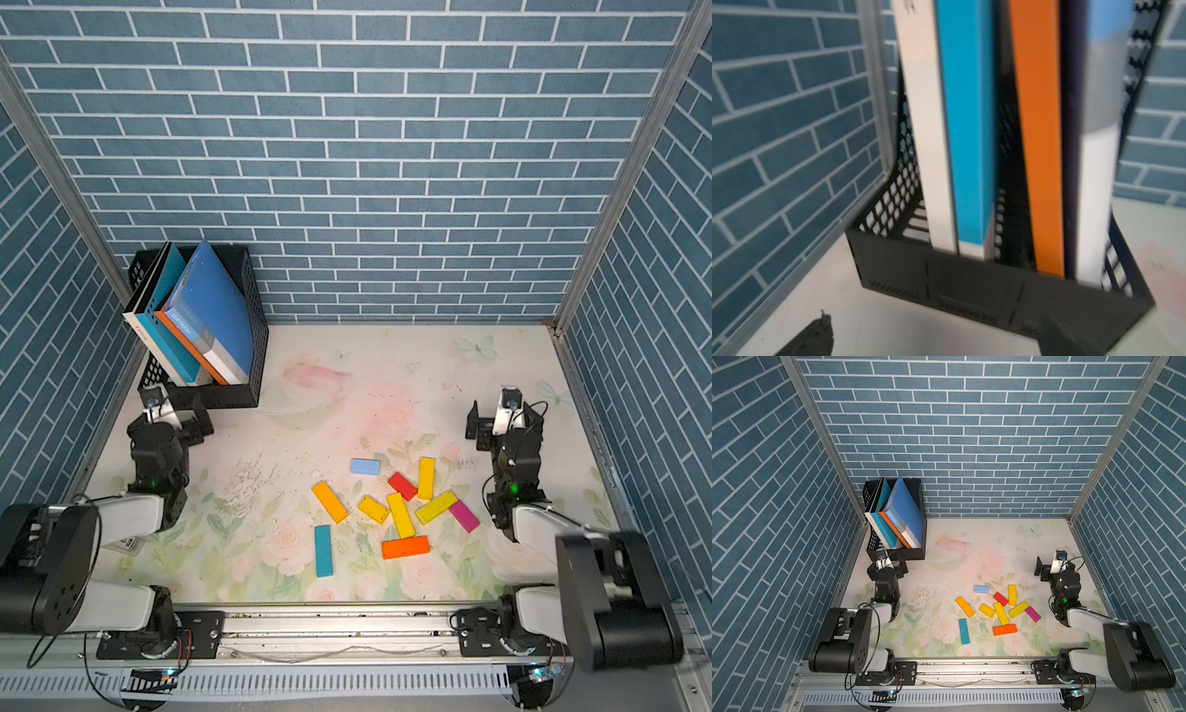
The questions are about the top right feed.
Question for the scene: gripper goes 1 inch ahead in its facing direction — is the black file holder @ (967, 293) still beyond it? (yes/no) Yes
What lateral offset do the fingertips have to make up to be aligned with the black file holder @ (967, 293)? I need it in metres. right: 0.028
